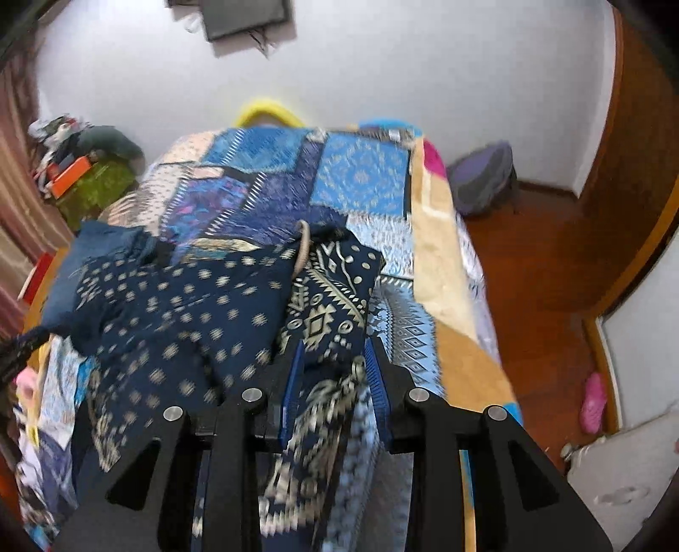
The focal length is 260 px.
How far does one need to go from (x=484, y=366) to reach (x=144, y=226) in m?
0.620

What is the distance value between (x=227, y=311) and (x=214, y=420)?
0.179m

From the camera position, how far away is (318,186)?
0.519 metres

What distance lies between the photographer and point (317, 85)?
3.263ft

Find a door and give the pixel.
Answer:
(632,140)

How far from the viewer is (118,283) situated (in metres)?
0.273

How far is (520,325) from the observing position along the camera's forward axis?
2.671 feet

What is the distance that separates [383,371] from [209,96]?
148.7 centimetres

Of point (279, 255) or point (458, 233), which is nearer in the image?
point (279, 255)

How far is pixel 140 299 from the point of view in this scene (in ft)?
0.871

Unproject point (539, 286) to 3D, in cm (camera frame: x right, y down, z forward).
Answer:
(93.6, 2.6, 90.3)

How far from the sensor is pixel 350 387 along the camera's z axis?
18.9 cm

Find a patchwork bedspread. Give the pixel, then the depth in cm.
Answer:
(361,178), 52.6 cm

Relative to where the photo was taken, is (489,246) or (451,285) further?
(489,246)

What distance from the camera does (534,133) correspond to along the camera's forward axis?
1.004 metres

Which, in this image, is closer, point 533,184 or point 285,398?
point 285,398

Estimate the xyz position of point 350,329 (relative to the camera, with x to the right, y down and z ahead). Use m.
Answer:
(0.015, 0.037, 0.199)

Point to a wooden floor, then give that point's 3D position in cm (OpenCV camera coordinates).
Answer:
(543,272), at (101.3, -4.1, 94.5)

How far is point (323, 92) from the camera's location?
3.372ft

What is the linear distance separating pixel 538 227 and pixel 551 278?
36.8cm
